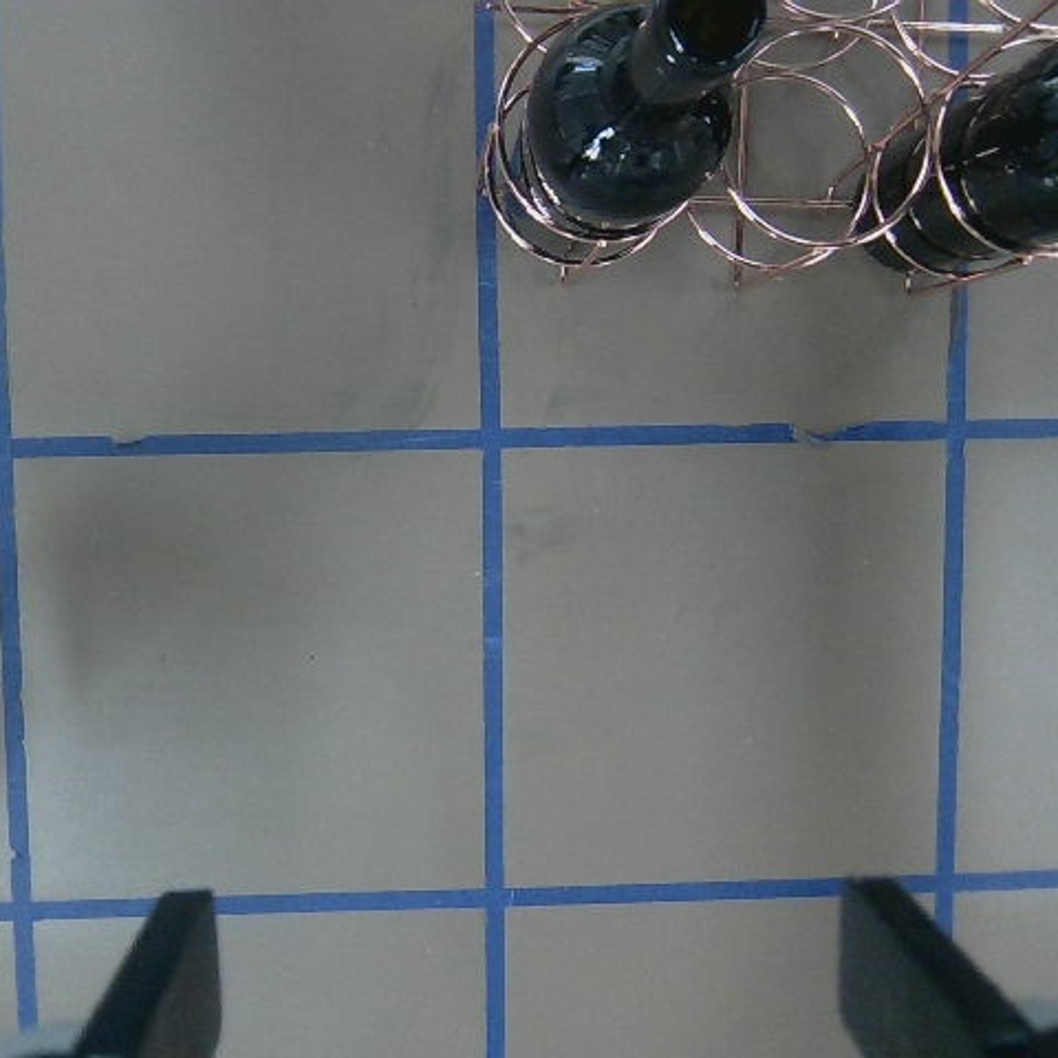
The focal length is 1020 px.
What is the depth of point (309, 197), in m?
0.503
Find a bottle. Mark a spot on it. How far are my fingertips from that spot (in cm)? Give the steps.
Where the fingertips would meet: at (523, 905), depth ≈ 16.0 cm
Bottle: at (1045, 142), depth ≈ 35.3 cm
Ahead = object depth - fingertip depth = 35.3 - 16.0 = 19.3 cm
Right of the fingertips ≈ 19.5 cm
Down from the fingertips ≈ -19.2 cm
Straight-line distance = √(ahead² + right² + down²) = √(19.3² + 19.5² + (-19.2)²) = 33.5 cm
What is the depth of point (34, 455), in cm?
50.9
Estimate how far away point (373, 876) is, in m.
0.531
